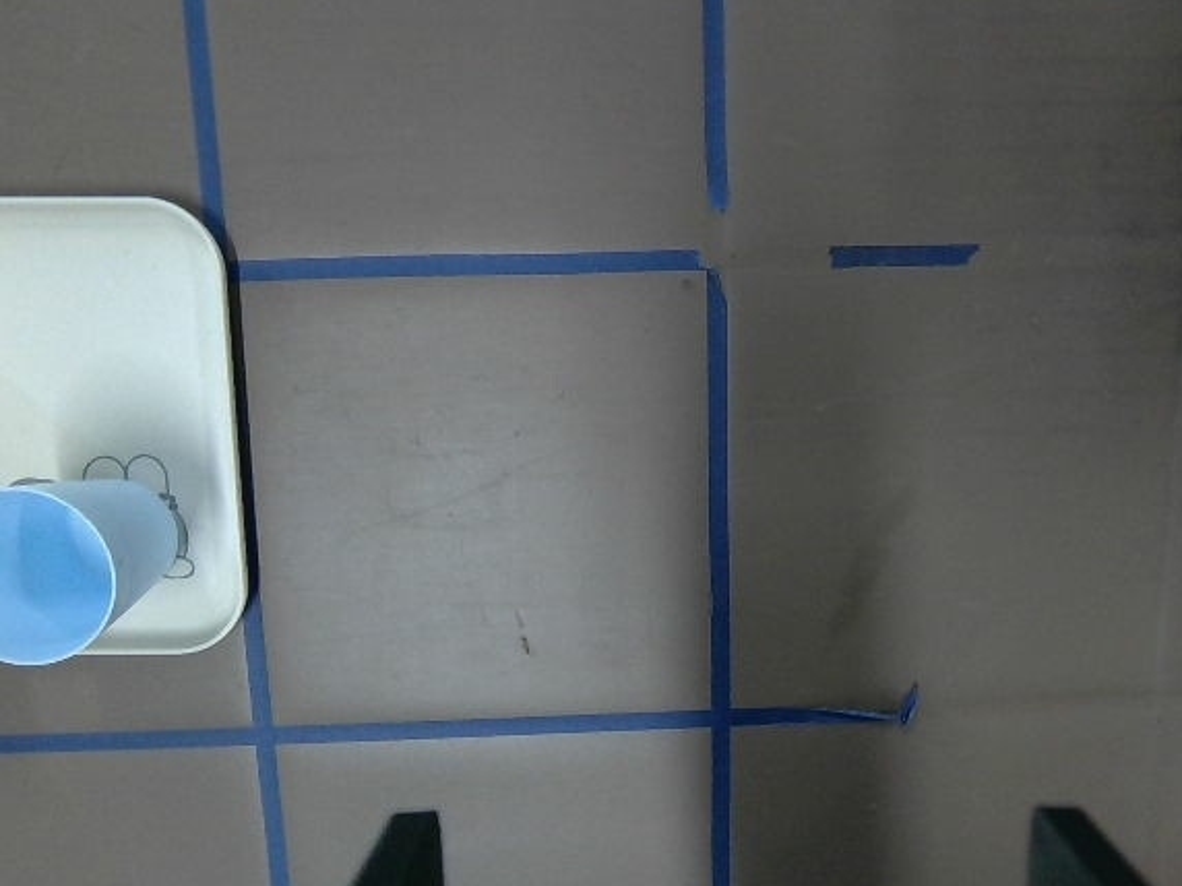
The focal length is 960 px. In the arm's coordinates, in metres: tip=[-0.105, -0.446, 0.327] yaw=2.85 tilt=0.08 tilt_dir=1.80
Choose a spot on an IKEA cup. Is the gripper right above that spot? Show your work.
IKEA cup: at (75, 571)
Spot straight below the gripper: (666, 478)
Error right in the image ≈ -0.284 m
Error up in the image ≈ -0.037 m
Image right, in the arm's axes = (cos(yaw), sin(yaw)) = (cos(2.85), sin(2.85)) = (-0.958, 0.287)
Image up, in the arm's axes = (-sin(yaw), cos(yaw)) = (-0.287, -0.958)
Move = error right × image right + error up × image up = -0.284 × (-0.958, 0.287) + (-0.037) × (-0.287, -0.958) = (0.283, -0.046) m
Goal = tip + move = (-0.105, -0.446) + (0.283, -0.046) = (0.178, -0.492) m
Length of the move = √(0.283² + (-0.046)²) = 0.287 m
Lined up (within 0.02 m)? 0.287 ≥ 0.02, so no
